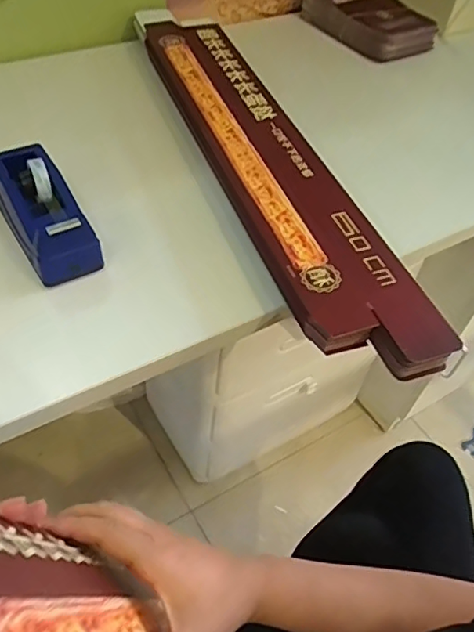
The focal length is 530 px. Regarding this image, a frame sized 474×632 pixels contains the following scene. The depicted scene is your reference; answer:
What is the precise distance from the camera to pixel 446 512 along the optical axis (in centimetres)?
69.8

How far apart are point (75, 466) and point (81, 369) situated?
0.842m

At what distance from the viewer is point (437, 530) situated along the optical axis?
67.8cm

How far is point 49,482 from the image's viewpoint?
3.924ft

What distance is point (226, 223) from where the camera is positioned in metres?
0.623

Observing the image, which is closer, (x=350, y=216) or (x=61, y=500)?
(x=350, y=216)

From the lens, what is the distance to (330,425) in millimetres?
1367

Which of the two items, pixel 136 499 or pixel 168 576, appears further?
pixel 136 499

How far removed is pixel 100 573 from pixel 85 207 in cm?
41.9

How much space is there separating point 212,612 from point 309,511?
917 mm

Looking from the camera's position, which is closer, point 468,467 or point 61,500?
point 61,500

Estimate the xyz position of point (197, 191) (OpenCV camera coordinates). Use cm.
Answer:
(-4.9, -15.1, 65.5)

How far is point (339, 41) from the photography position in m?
0.968

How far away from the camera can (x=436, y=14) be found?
99.4 cm

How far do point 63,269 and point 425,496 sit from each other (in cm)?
54.0

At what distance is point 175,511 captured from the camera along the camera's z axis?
1.177 meters

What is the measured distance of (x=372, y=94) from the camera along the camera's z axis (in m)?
1.032

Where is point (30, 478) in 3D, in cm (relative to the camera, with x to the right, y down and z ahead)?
(-46.8, 36.7, 119.1)

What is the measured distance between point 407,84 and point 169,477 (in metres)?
0.953

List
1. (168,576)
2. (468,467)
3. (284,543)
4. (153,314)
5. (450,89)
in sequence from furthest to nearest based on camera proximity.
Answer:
1. (468,467)
2. (284,543)
3. (450,89)
4. (153,314)
5. (168,576)

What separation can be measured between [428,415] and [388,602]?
1.065m

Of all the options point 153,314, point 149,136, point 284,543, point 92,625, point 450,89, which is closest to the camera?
point 92,625

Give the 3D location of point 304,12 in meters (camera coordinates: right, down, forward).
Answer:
(0.122, -0.548, 0.987)
